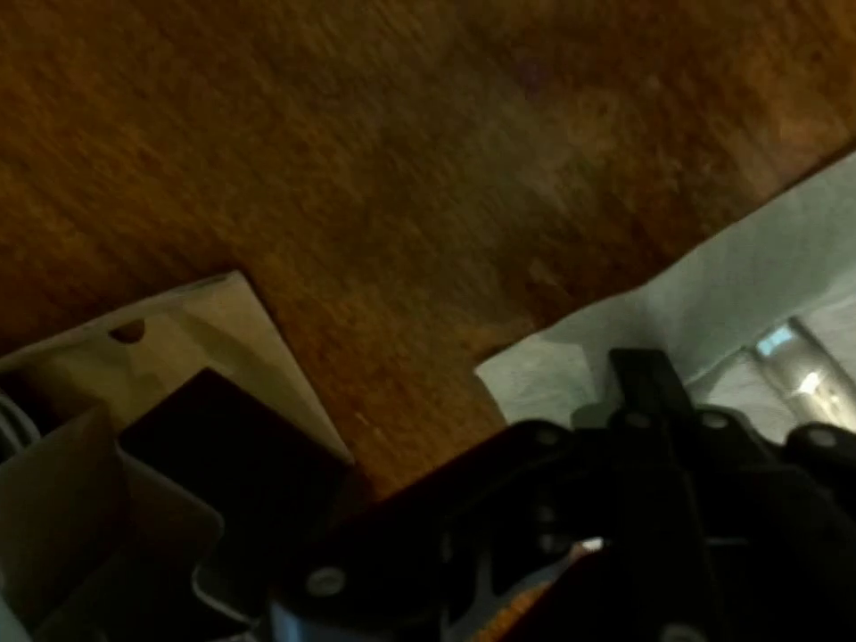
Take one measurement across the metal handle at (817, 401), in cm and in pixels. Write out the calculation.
Actual span ≈ 1.7 cm
Edge pixels: (796, 419), (849, 376)
Apparent span = √((849 - 796)² + (419 - 376)²) = 68 px
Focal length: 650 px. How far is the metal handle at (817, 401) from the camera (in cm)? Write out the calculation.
Distance from the camera = focal length · actual span / apparent span = 650 · 1.7 / 68 = 16.2 cm
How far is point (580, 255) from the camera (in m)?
0.171
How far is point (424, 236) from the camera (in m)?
0.174
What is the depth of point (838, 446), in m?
0.117
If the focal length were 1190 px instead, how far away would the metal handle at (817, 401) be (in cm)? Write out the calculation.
Distance from the camera = focal length · actual span / apparent span = 1190 · 1.7 / 68 = 29.8 cm
